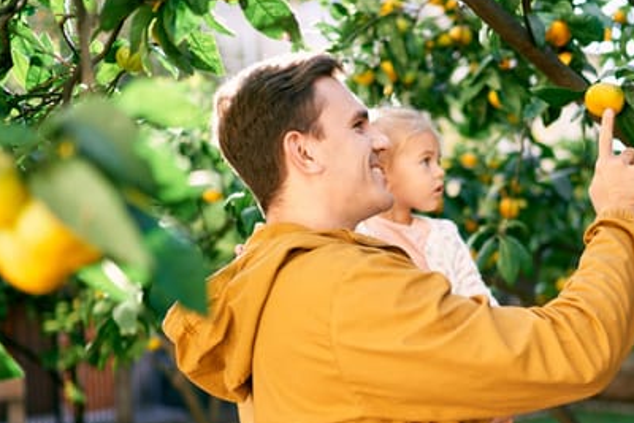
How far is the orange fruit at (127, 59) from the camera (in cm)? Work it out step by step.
Edge pixels: (115, 59), (142, 59)
Actual size ≈ 4.6 cm
Size in pixels = 142 − 115 = 27 px
Focal length ≈ 980 px
Depth = focal length × actual size ÷ size in pixels = 980 × 4.6 ÷ 27 = 167.0 cm
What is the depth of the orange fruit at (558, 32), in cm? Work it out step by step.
Edge pixels: (558, 19), (558, 47)
Actual size ≈ 6.7 cm
Size in pixels = 47 − 19 = 28 px
Depth = focal length × actual size ÷ size in pixels = 980 × 6.7 ÷ 28 = 234.5 cm
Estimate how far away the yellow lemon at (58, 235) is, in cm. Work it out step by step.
Edge pixels: (26, 204), (94, 262)
Actual size ≈ 6.4 cm
Size in pixels = √((94 − 26)² + (262 − 204)²) = 89 px
Depth = focal length × actual size ÷ size in pixels = 980 × 6.4 ÷ 89 = 70.5 cm
